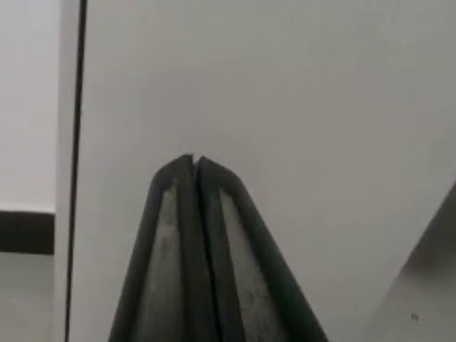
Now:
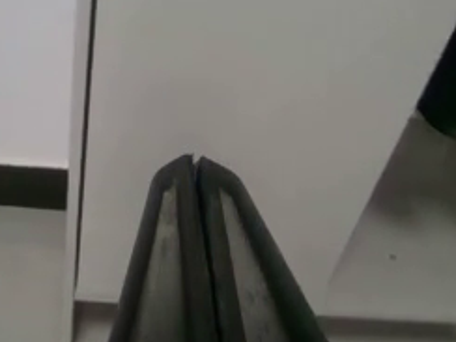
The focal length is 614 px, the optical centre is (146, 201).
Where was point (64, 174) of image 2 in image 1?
[52, 215]
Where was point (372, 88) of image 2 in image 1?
[405, 166]
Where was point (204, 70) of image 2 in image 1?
[207, 149]
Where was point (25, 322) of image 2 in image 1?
out of view
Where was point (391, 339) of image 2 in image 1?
out of view
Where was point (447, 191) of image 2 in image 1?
out of view
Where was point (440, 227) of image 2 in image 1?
out of view
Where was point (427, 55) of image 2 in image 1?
out of view
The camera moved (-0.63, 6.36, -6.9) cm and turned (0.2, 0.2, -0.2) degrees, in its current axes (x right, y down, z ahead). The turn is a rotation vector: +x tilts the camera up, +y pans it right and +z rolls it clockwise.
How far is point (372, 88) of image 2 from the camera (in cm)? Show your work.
Same point in image 1: (405, 166)
Lens distortion: small
Corrected for the turn = (405, 166) rotated by (-0.2, -0.2, 0.2) degrees = (403, 169)
Disparity in y = 169 − 88 = 81 px
Pixels from centre = 169 − 201 = -32 px
Depth = (focal length × move down − pixels from centre × move ahead) ÷ disparity = (614 × 6.36 − (-32) × (-6.9)) ÷ 81 = (3905.04 − 220.8) ÷ 81 = 3684.24 ÷ 81 = 45.5 cm
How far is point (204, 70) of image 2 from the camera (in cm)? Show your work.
Same point in image 1: (207, 149)
Lens distortion: small
Corrected for the turn = (207, 149) rotated by (-0.2, -0.2, 0.2) degrees = (205, 151)
Disparity in y = 151 − 70 = 81 px
Pixels from centre = 151 − 201 = -50 px
Depth = (focal length × move down − pixels from centre × move ahead) ÷ disparity = (614 × 6.36 − (-50) × (-6.9)) ÷ 81 = (3905.04 − 345) ÷ 81 = 3560.04 ÷ 81 = 44.0 cm
